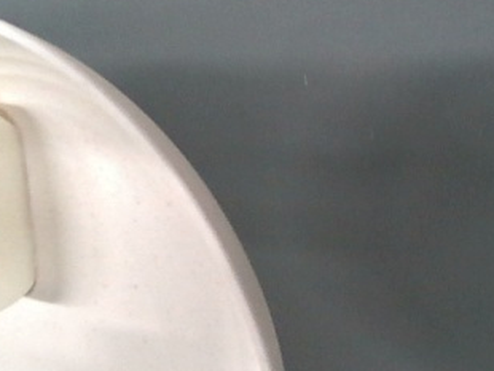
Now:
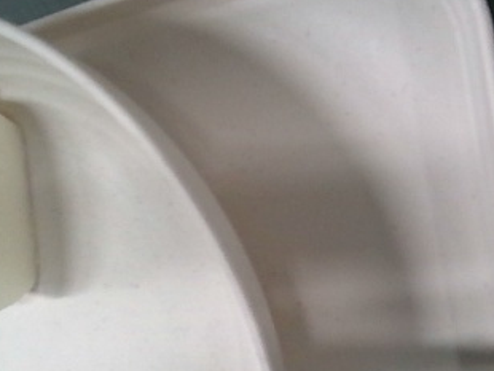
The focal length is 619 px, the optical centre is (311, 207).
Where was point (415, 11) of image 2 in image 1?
out of view
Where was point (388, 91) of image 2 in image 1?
out of view
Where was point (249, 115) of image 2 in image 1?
out of view
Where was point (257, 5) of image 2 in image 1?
out of view
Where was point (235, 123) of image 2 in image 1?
out of view
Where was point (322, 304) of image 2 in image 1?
out of view
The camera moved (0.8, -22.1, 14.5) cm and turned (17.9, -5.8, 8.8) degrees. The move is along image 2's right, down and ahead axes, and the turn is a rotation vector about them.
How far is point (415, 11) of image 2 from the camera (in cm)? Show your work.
Match in image 1: out of view, so can't triangulate
Estimated depth: about 15.5 cm
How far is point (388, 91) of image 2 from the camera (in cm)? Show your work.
Match in image 1: out of view, so can't triangulate
Estimated depth: about 16.2 cm
